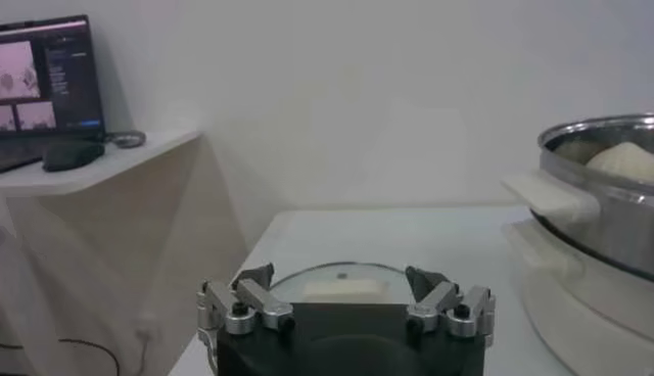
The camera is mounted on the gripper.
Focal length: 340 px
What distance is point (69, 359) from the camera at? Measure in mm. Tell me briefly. Point (69, 359) appears at a camera distance of 1102 mm.
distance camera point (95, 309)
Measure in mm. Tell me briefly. In this image, the depth of point (95, 309) is roughly 1014 mm.
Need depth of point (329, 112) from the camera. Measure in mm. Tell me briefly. In camera coordinates, point (329, 112) has a depth of 698 mm.
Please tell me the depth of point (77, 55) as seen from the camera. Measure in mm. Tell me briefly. Seen from the camera, point (77, 55) lies at a depth of 710 mm.
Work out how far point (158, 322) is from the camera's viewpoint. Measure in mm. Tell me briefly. From the lens, point (158, 322) is about 989 mm away.
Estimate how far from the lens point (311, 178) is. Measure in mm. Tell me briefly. The range from the camera to point (311, 178) is 753 mm.
